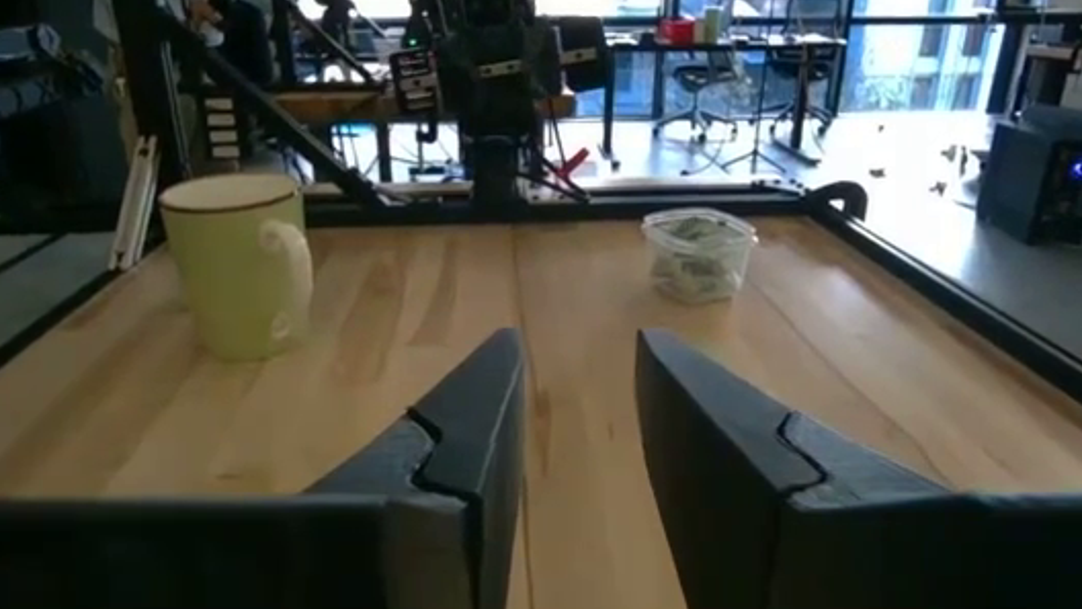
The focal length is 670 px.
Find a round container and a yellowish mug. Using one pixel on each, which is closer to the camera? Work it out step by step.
Round container: pixel (701, 240), depth ~ 55.2 cm
Yellowish mug: pixel (232, 214), depth ~ 43.3 cm
Comparison: 43.3 < 55.2
Closer: yellowish mug
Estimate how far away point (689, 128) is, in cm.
430.8
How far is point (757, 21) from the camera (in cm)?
425.9
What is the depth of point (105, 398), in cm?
42.9
